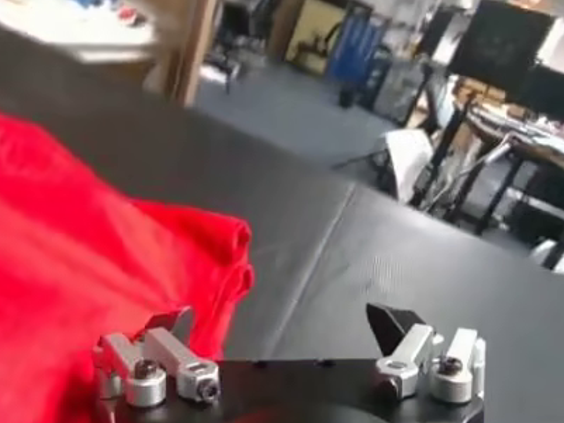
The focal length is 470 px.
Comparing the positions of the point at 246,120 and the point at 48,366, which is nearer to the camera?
the point at 48,366

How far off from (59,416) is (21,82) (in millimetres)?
414

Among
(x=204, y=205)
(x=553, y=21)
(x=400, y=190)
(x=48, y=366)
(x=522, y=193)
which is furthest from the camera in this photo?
(x=522, y=193)

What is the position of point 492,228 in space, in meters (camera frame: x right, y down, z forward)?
(1.497, 0.119, 3.375)

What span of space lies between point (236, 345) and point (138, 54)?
932mm

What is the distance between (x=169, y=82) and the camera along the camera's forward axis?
3.909ft

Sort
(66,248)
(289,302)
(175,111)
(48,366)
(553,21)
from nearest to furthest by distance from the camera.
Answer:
1. (48,366)
2. (66,248)
3. (289,302)
4. (175,111)
5. (553,21)

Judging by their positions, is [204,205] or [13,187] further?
[204,205]

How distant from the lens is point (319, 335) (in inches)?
11.02

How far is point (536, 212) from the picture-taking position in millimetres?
3470

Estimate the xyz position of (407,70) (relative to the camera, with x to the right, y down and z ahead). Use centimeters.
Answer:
(147.7, -166.7, 555.5)

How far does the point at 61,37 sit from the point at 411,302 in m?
0.726

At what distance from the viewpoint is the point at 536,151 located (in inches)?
68.72

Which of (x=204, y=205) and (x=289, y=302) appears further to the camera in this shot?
(x=204, y=205)

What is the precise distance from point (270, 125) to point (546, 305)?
3.397 m

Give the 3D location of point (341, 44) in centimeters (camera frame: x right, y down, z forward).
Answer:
(85.9, -245.8, 683.9)

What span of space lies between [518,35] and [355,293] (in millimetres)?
1910

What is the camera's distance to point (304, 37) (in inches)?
274.21

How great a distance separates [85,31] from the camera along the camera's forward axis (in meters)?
0.832

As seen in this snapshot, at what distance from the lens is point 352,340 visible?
286 mm

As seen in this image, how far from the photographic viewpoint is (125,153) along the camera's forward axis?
407mm

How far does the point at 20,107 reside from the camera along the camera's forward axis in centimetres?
41.4

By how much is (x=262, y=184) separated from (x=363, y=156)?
130.07 inches
